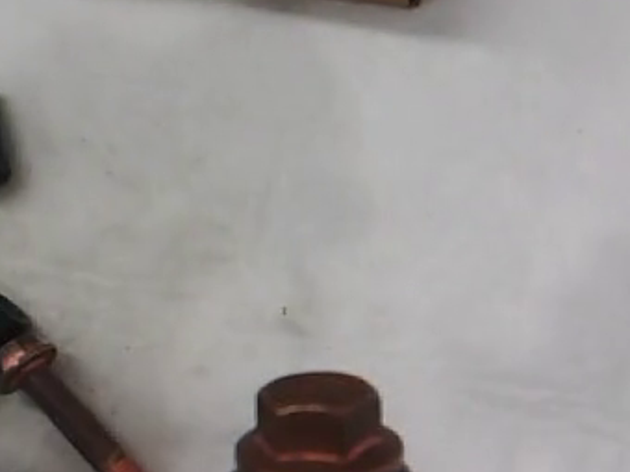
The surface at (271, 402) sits 10.2 cm from the camera.
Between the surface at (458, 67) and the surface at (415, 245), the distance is 5.7 cm.
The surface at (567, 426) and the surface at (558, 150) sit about 8.0 cm from each other.
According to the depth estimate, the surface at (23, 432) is 27.7 cm from the camera.
